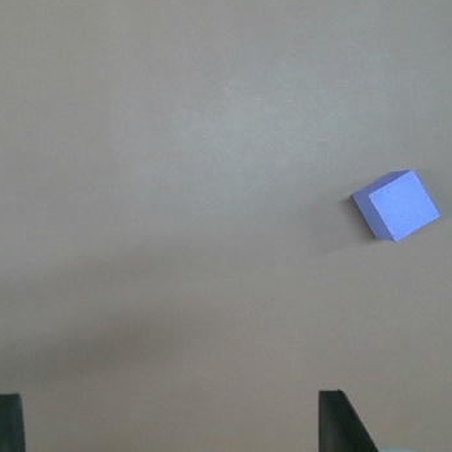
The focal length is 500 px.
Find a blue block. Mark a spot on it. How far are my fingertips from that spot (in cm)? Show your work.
Where the fingertips would meet: pixel (172, 399), depth ≈ 16.4 cm
Blue block: pixel (394, 204), depth ≈ 54.9 cm
Ahead = object depth - fingertip depth = 54.9 - 16.4 = 38.5 cm
Right of the fingertips ≈ 21.7 cm
Down from the fingertips ≈ -7.3 cm
Total distance = √(ahead² + right² + down²) = √(38.5² + 21.7² + (-7.3)²) = 44.8 cm
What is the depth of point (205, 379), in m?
0.62
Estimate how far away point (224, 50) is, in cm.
59.1
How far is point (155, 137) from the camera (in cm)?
59.6
